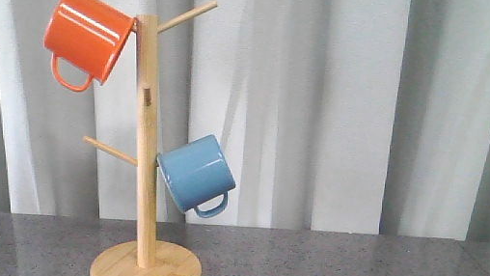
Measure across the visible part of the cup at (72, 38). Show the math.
Real span ≈ 6.7 cm
Endpoints: (48, 25), (115, 60)
Span in the image = √((115 - 48)² + (60 - 25)²) = 76 px
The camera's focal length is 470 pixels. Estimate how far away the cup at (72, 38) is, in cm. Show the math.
Depth = focal length · real span / span in the image = 470 · 6.7 / 76 = 41.4 cm
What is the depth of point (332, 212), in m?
0.68
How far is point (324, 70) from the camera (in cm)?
60.9
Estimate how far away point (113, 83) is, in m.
0.63
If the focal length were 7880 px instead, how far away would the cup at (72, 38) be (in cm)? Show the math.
Depth = focal length · real span / span in the image = 7880 · 6.7 / 76 = 694.7 cm
